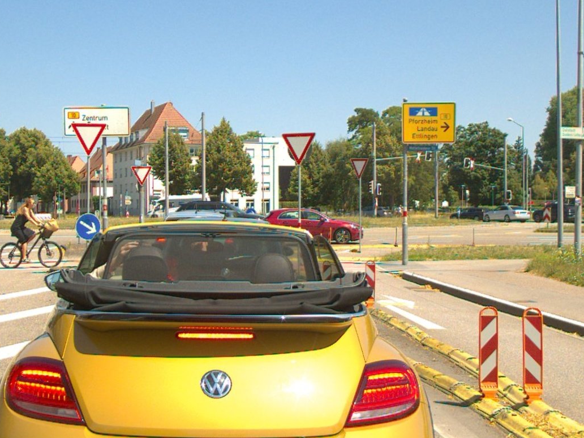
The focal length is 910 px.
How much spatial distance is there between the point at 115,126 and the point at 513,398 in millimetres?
19088

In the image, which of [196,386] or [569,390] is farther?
[569,390]

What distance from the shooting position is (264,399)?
10.5ft

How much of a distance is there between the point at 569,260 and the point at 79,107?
13.3 metres

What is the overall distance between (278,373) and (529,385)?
15.3ft

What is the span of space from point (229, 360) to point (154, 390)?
29cm

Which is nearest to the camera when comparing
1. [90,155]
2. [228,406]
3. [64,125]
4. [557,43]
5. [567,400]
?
[228,406]

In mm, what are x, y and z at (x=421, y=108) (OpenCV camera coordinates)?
(3623, -2979, 26082)

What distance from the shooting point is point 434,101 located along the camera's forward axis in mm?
26088

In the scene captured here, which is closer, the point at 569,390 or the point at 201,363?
the point at 201,363

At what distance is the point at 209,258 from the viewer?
4608mm

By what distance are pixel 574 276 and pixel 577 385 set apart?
33.7 feet

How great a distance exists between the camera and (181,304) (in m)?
3.66

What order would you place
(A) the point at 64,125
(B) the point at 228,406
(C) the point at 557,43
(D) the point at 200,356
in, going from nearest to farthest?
(B) the point at 228,406
(D) the point at 200,356
(A) the point at 64,125
(C) the point at 557,43

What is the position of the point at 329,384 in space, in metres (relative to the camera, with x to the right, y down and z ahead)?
(0.13, 0.57, 3.36)

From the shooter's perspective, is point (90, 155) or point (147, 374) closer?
point (147, 374)

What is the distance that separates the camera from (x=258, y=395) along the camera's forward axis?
128 inches

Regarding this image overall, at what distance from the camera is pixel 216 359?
132 inches

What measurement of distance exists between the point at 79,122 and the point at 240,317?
2229 cm

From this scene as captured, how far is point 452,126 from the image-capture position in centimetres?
2617

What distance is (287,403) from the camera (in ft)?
10.6

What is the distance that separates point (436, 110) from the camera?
2613 cm

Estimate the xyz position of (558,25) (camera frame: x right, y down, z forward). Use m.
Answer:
(9.55, -6.67, 33.75)
